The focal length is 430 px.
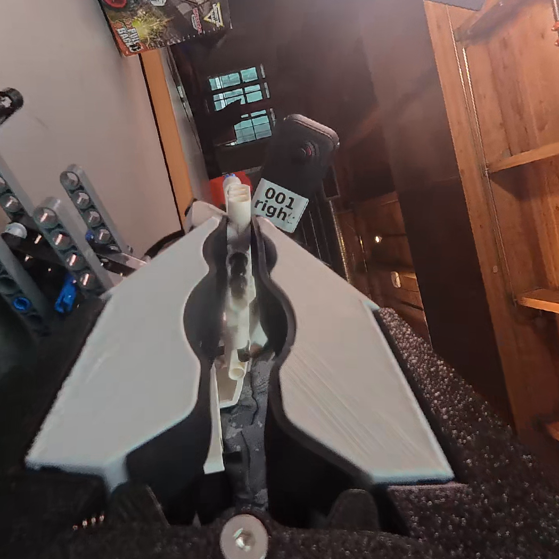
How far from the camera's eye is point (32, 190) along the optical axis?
19.0 cm

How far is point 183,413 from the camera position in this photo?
0.071 m

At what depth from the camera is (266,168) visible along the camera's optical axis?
314 millimetres

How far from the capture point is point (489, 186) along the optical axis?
413.7 cm

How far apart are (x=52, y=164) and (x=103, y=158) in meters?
0.112

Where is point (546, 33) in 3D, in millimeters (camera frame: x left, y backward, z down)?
(-1996, -3412, -1867)

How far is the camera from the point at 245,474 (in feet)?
0.898

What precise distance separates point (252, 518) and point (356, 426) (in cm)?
2.4

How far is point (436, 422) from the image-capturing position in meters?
0.074

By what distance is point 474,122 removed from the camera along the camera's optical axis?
4038 mm

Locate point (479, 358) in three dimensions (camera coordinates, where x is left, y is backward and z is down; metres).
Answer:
(-1.864, -4.314, 0.748)

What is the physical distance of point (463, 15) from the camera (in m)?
3.893

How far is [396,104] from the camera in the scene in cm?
430.3

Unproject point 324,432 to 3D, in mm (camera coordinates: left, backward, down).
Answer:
(-7, -70, 24)
